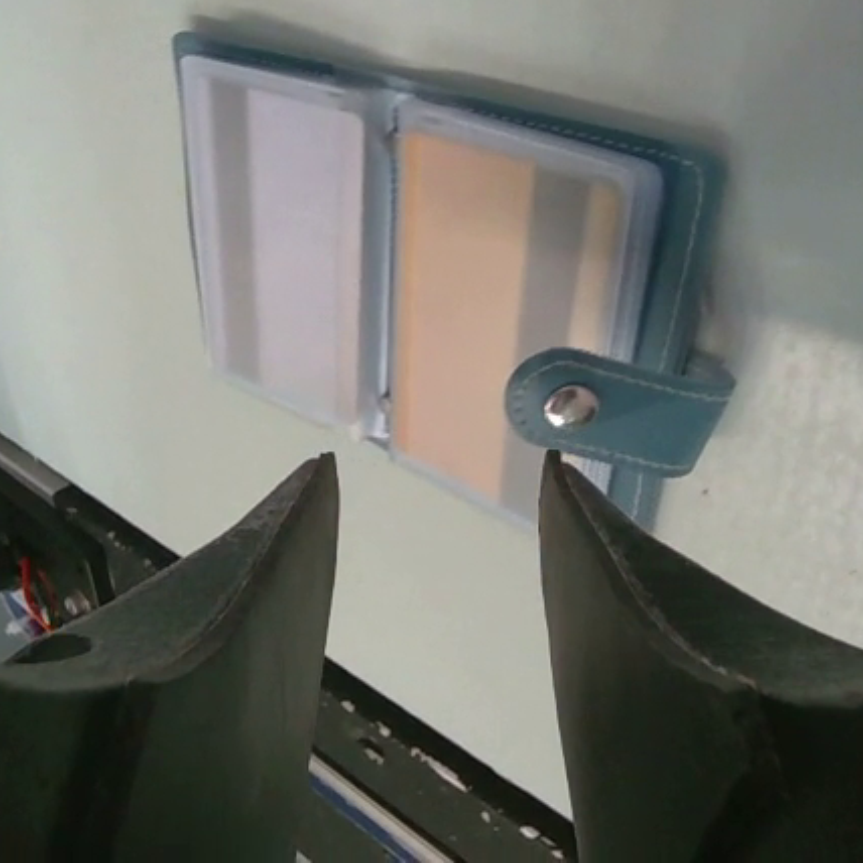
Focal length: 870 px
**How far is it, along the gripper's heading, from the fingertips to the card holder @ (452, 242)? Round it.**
Roughly 6 centimeters.

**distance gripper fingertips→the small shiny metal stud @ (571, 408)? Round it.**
It measures 3 centimeters.

